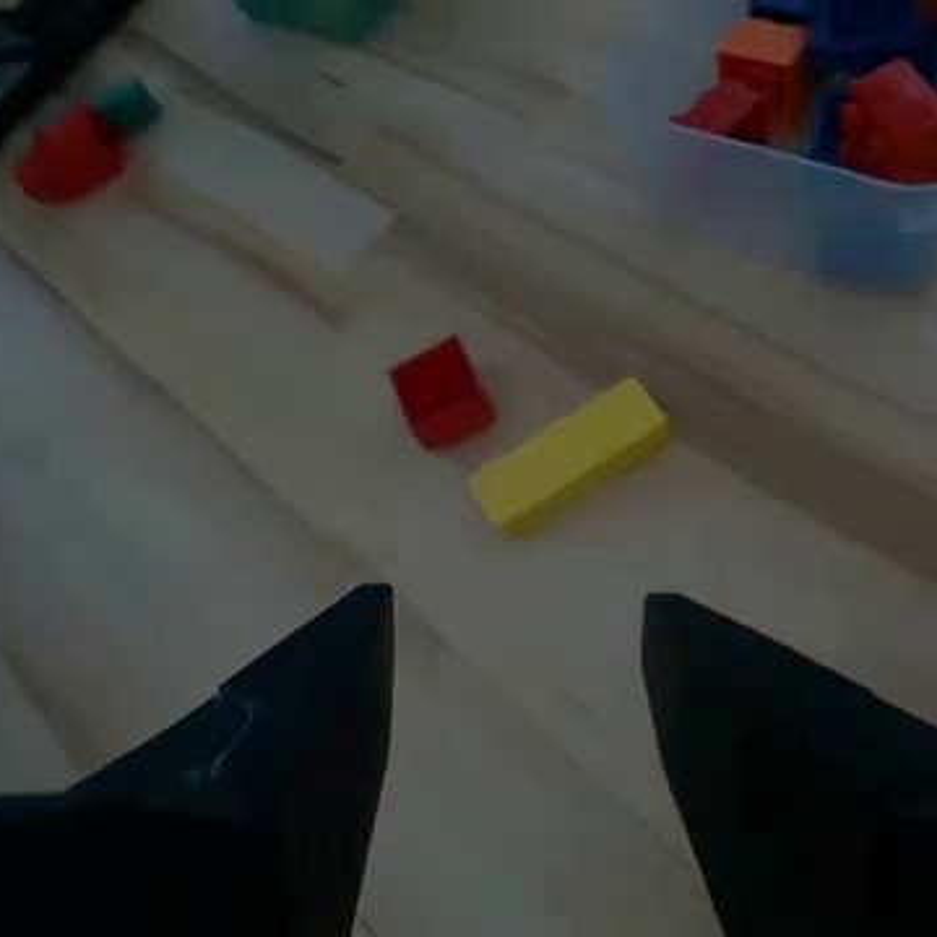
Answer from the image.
Find the offset of the small red cube at (x=732, y=115) from the fingertip point, expressed in the gripper frame. Give it in cm. No need to be exact. Just the number. Use signs: + is left and down and forward. -> (-10, -7, +25)
If the hand keeps moving straight where it points, how far until the fingertips are level with the yellow bar at (x=610, y=433), in cm? No need to be exact. Just the number. -> 20
Determine if the end effector, advanced 10 centimeters along its pointing direction, would still be short of the red block at (x=448, y=412). (Y/N) -> Y
In this picture, the yellow bar at (x=610, y=433) is left of the gripper or right? -> right
